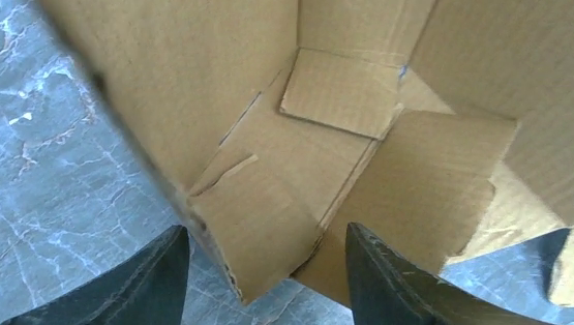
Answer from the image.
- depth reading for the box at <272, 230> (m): 0.159
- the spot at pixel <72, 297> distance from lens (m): 0.085
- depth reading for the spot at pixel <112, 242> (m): 0.172
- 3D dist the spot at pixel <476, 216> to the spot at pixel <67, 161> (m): 0.154
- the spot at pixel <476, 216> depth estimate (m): 0.142
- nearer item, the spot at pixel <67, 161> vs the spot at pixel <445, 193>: spot at pixel <445, 193>
